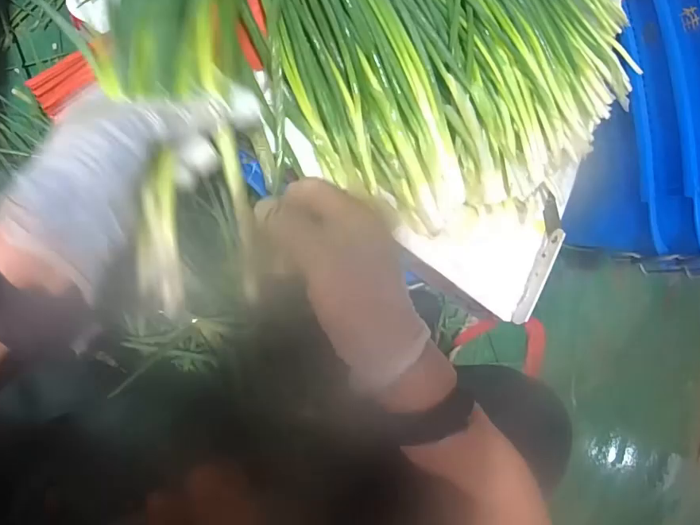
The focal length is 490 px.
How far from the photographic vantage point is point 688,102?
1.731ft

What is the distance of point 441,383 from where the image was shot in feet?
0.888

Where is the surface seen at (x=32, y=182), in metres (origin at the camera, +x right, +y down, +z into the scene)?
(-0.139, -0.033, 0.180)

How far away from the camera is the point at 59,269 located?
189 millimetres

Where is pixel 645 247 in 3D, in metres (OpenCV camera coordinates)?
(0.453, -0.011, 0.646)

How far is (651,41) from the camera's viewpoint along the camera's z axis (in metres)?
0.575

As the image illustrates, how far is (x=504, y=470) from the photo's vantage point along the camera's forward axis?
0.888 feet

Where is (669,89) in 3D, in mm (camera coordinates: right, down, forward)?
(466, -226, 555)

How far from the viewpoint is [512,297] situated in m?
0.404

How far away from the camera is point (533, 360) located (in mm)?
885

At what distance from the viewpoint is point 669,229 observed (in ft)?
1.895

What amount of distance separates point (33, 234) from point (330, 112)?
0.775 feet

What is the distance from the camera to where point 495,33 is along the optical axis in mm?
369
